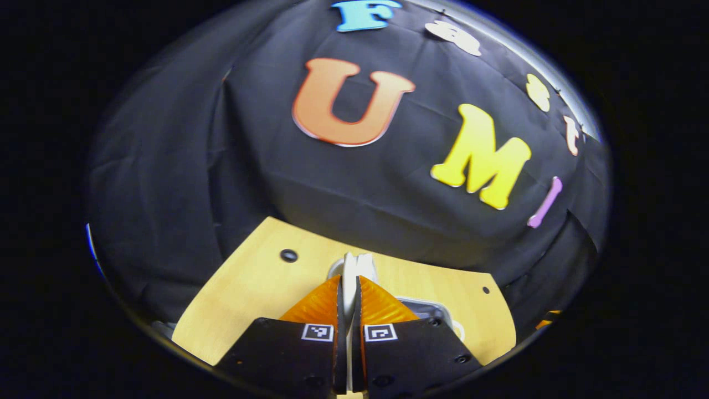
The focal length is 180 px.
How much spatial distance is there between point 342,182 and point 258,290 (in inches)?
14.43

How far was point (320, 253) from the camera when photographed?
481 millimetres

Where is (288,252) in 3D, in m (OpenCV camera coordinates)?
(-0.173, 0.156, 0.428)

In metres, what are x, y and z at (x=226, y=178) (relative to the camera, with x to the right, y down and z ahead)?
(-0.405, -0.084, 0.450)

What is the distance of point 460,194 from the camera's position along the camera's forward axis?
17.94 inches

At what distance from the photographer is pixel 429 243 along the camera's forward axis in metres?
0.542

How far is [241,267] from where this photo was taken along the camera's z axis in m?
0.321

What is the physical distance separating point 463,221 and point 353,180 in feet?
1.278

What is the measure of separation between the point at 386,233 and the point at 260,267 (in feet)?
1.246

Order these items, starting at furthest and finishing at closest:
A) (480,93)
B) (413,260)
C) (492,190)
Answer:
(413,260) → (492,190) → (480,93)

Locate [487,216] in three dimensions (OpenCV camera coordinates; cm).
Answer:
(46.5, 6.1, 48.1)

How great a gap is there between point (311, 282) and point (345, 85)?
0.567 m

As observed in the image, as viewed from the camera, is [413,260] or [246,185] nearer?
[246,185]

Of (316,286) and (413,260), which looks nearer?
(316,286)

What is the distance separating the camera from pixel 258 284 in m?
0.307

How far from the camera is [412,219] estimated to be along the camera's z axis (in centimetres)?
49.9

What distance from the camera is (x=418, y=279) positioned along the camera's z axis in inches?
20.23

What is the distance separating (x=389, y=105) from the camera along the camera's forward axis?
373 millimetres

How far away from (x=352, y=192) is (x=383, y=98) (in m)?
0.295

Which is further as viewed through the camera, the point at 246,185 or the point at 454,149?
the point at 246,185

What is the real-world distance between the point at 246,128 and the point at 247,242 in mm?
358

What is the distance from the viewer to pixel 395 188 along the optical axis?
0.463 metres

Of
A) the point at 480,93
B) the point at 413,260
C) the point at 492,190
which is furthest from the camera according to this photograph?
the point at 413,260
